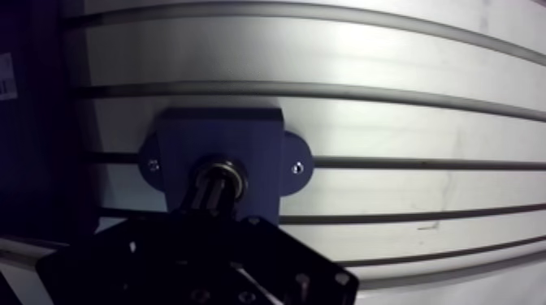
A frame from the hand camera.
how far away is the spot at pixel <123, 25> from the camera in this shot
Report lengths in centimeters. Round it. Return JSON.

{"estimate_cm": 17}

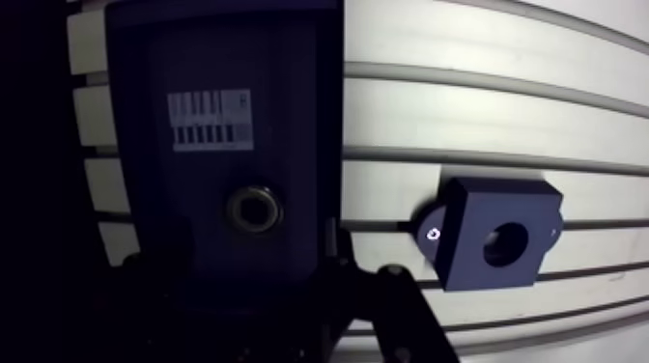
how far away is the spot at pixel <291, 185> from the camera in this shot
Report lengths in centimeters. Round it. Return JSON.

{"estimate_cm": 22}

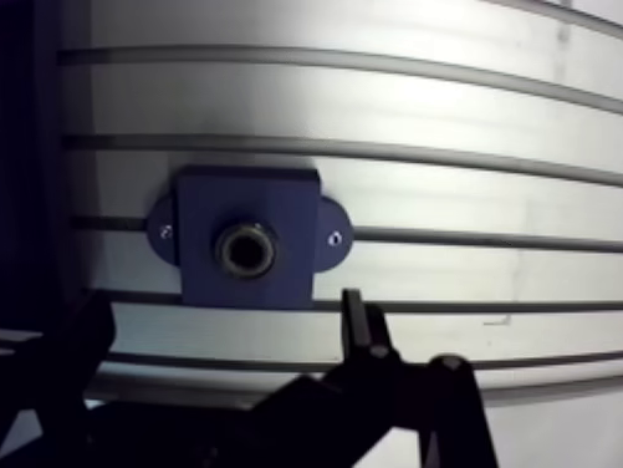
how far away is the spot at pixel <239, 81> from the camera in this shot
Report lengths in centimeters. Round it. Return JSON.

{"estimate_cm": 24}

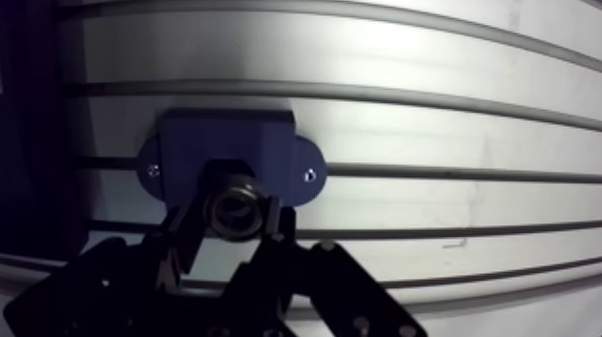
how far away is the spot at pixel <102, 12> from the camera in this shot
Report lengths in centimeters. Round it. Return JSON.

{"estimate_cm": 18}

